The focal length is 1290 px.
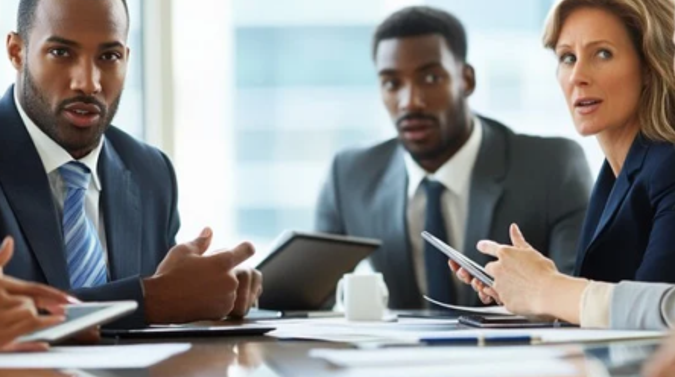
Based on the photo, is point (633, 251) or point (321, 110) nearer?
point (633, 251)

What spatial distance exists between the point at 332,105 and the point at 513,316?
5674mm

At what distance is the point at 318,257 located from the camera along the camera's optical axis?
3.39 metres

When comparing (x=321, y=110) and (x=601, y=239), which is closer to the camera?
(x=601, y=239)

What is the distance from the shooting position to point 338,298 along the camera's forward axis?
11.8 ft

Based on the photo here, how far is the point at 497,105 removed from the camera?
268 inches

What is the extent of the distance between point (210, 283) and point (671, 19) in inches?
48.8

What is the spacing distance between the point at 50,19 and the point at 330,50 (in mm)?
5509

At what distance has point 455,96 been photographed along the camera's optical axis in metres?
4.92

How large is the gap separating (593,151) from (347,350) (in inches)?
176

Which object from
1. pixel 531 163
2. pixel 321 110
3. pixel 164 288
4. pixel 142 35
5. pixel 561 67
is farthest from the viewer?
pixel 321 110

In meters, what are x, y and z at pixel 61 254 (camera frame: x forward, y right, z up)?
(2.80, -0.60, -0.14)

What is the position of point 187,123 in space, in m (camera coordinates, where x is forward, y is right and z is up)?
(6.02, -0.70, 0.30)

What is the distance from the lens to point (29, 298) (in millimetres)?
1808

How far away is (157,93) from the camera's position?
581 cm

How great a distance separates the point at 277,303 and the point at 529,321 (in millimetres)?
1145

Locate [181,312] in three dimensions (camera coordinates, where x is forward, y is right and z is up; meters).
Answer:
(2.58, -0.31, -0.25)

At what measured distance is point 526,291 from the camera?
2465mm

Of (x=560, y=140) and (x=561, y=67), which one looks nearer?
(x=561, y=67)

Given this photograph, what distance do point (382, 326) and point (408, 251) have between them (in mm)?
1957

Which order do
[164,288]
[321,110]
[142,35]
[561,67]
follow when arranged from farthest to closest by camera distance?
[321,110]
[142,35]
[561,67]
[164,288]

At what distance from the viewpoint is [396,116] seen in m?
4.93

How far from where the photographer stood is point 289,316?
3.18m
